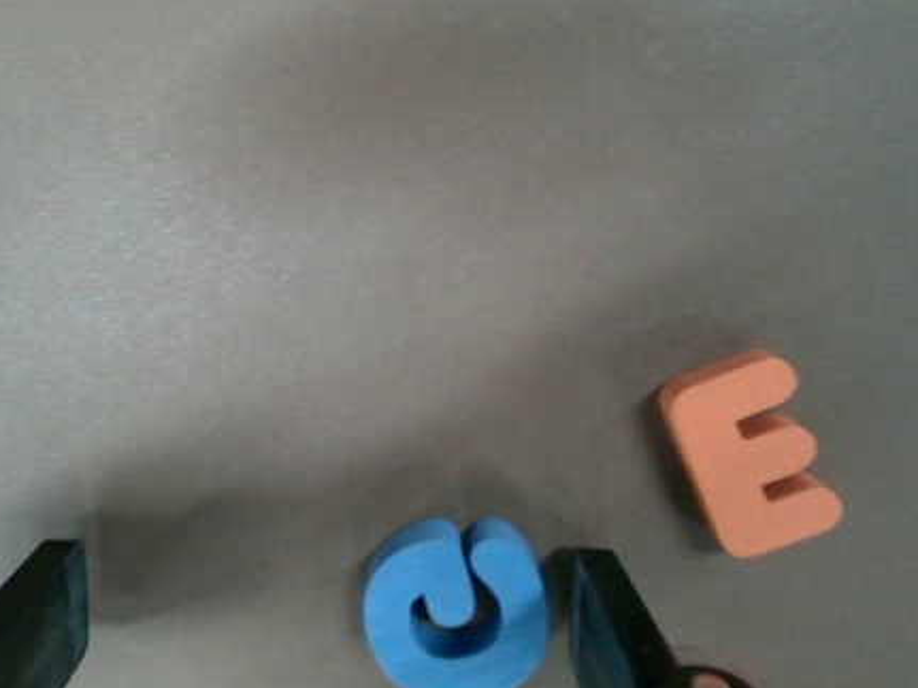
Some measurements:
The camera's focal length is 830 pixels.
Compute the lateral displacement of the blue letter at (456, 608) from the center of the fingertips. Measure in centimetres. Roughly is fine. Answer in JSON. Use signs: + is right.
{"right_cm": 2}
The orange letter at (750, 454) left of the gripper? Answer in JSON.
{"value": false}
